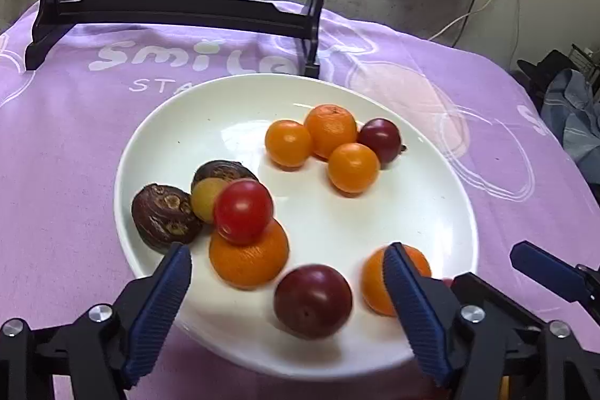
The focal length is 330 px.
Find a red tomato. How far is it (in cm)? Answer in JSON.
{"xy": [244, 205], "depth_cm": 14.9}
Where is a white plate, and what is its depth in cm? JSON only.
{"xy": [418, 203], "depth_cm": 25.4}
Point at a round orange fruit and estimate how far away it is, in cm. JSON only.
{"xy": [374, 292], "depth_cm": 17.0}
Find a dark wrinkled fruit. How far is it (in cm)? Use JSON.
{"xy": [162, 213], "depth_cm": 16.9}
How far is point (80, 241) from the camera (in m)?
0.18
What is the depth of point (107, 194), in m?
0.21
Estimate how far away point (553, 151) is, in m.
0.37
